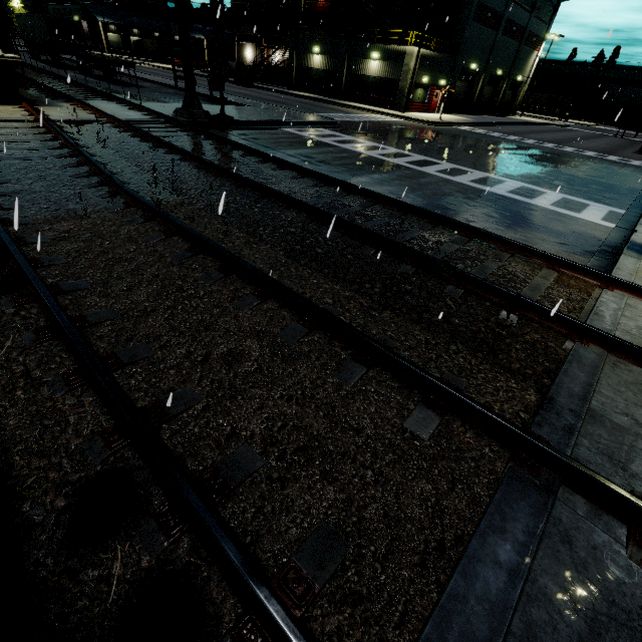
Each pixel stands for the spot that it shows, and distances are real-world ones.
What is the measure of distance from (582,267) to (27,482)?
7462 millimetres

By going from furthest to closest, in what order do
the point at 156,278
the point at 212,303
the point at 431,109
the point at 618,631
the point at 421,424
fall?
the point at 431,109, the point at 156,278, the point at 212,303, the point at 421,424, the point at 618,631

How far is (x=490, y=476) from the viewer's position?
249 centimetres

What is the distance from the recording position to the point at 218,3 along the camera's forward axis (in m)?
12.5

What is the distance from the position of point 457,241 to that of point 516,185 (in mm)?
8170

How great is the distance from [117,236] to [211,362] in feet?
11.2

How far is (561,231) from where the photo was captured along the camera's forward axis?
27.1ft

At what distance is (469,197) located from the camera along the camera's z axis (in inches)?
391

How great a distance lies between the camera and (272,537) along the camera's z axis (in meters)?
2.02

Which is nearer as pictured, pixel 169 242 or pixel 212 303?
pixel 212 303

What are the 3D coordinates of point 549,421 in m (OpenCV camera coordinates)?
(2.06, 0.91, 2.90)

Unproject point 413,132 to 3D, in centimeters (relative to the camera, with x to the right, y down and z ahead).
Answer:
(616, -1249, 2131)

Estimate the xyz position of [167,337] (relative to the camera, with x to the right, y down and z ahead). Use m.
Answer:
(-1.63, 0.17, 3.39)

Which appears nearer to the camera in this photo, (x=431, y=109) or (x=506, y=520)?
(x=506, y=520)

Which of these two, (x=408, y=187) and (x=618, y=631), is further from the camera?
(x=408, y=187)

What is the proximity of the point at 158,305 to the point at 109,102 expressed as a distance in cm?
1711

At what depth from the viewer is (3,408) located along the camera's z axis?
2.58 metres

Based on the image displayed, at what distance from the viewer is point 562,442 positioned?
8.99 feet

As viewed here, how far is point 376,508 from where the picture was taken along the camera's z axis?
223 cm

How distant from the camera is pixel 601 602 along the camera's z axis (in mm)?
1902

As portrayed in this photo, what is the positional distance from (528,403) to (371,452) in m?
1.81

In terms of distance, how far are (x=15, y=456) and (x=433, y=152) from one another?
18080 millimetres

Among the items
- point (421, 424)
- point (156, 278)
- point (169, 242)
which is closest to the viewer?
point (421, 424)
